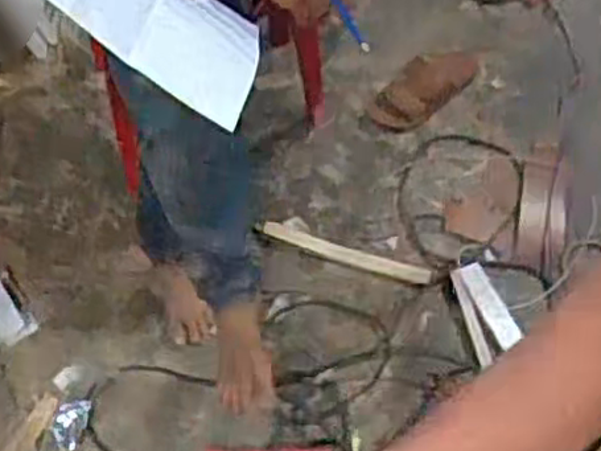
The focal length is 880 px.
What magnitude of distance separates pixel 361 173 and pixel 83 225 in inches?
21.40

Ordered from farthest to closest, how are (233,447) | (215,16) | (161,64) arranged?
(233,447) > (215,16) > (161,64)

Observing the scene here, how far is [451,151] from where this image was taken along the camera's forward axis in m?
1.74

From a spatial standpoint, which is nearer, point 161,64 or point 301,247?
point 161,64

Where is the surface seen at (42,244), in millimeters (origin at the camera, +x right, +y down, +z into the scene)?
(-489, 35, 1640)

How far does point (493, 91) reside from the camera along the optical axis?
1803 millimetres

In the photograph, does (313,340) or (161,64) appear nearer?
(161,64)

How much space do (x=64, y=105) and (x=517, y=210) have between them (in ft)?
3.24

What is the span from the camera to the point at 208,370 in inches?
59.67

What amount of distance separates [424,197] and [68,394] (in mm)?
755

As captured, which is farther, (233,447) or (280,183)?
(280,183)

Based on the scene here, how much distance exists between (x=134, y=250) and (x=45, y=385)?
0.30 metres

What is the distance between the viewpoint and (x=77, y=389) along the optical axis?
4.906 ft

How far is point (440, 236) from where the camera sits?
5.425 ft

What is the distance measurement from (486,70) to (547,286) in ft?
1.61

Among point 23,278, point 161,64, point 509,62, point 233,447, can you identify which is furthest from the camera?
point 509,62

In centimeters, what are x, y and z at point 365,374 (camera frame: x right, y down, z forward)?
(11.1, 25.6, 151.0)

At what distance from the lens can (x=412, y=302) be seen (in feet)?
5.14

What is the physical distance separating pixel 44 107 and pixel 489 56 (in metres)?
0.95

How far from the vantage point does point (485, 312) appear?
1553mm

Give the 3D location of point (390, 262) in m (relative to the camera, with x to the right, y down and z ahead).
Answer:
(0.163, 0.068, 1.612)

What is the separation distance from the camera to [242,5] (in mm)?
1185

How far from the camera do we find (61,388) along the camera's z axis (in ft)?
4.91
